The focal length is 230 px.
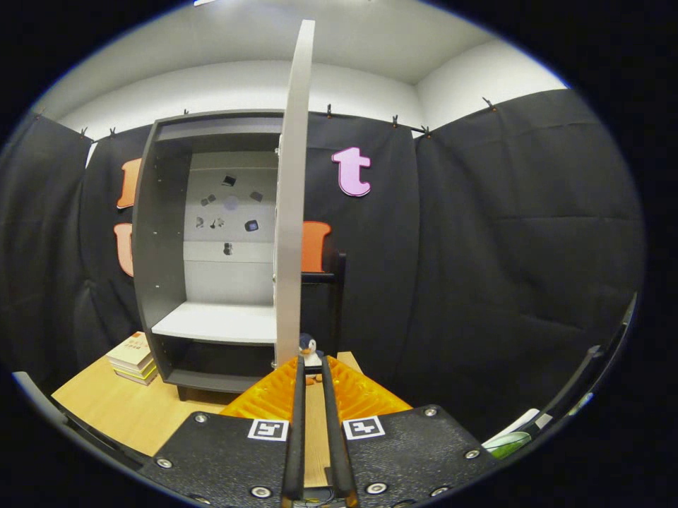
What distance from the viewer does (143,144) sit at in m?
0.678

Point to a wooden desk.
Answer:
(135,409)

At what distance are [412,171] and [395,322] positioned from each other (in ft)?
2.955

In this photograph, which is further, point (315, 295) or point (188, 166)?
point (315, 295)

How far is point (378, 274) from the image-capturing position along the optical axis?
109.3 centimetres

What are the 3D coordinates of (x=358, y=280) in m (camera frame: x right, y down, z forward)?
(0.092, 0.140, 1.071)

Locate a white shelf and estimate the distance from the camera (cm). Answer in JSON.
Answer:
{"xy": [217, 323], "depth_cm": 52.3}

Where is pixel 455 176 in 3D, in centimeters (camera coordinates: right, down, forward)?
(60.4, -45.0, 101.2)

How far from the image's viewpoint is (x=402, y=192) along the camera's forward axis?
3.611 feet

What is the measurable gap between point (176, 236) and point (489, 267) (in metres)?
1.208

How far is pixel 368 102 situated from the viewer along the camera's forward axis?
1.292 meters

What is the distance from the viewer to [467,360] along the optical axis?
87.5 cm

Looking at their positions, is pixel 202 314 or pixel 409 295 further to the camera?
pixel 409 295

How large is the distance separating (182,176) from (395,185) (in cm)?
94.4

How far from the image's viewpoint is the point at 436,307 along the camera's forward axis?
111.4 cm

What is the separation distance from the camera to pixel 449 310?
1029 millimetres

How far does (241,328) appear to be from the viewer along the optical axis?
0.515 metres

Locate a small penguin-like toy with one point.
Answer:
(308, 346)

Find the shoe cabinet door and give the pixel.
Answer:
(294, 197)

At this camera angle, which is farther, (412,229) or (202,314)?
(412,229)

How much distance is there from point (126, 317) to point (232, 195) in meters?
0.830
